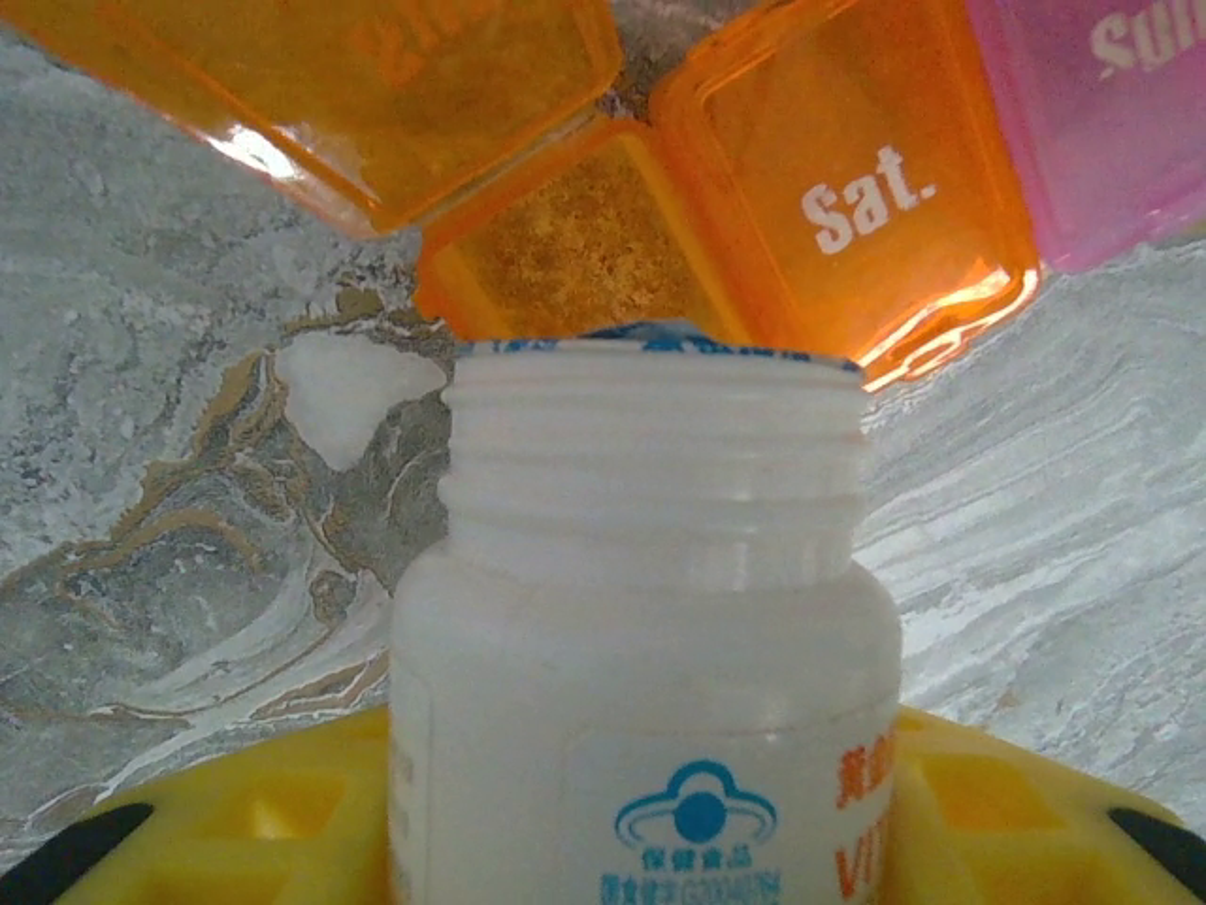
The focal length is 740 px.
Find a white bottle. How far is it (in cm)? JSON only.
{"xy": [641, 625], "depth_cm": 5.2}
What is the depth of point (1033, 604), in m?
0.127
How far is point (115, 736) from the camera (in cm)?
12.0
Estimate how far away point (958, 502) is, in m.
0.116
